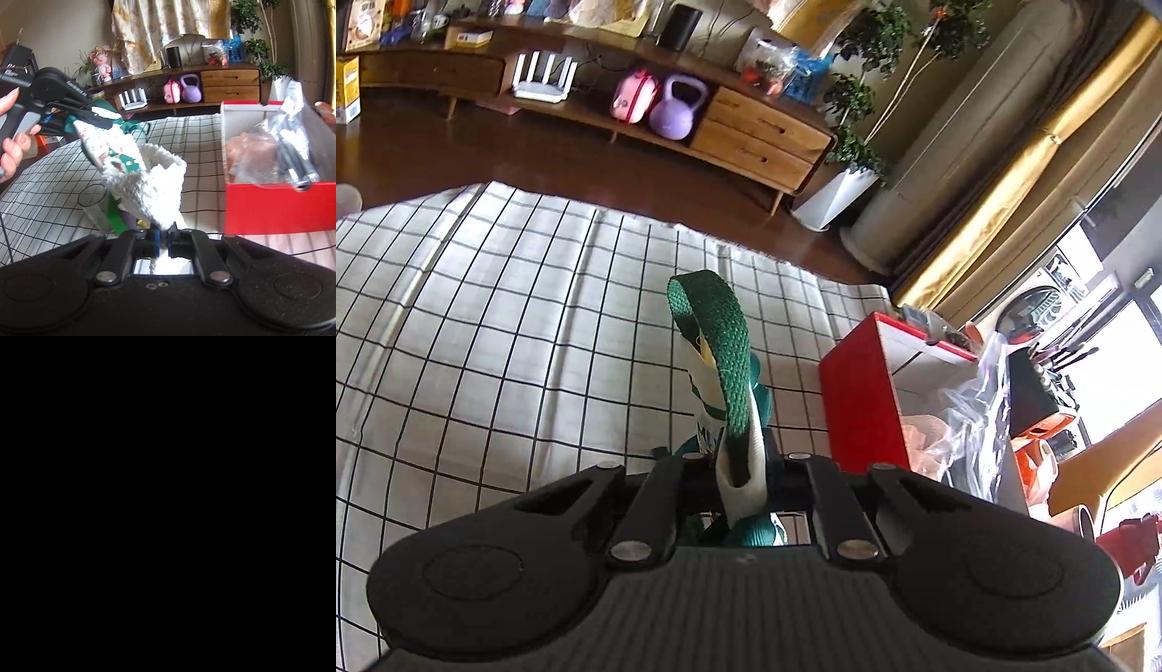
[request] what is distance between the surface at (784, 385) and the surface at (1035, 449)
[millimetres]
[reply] About 456 millimetres.
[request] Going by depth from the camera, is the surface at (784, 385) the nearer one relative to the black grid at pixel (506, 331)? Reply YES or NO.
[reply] NO.
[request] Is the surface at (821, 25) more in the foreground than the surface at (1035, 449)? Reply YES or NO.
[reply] NO.
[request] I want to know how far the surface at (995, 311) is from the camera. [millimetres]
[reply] About 1657 millimetres.
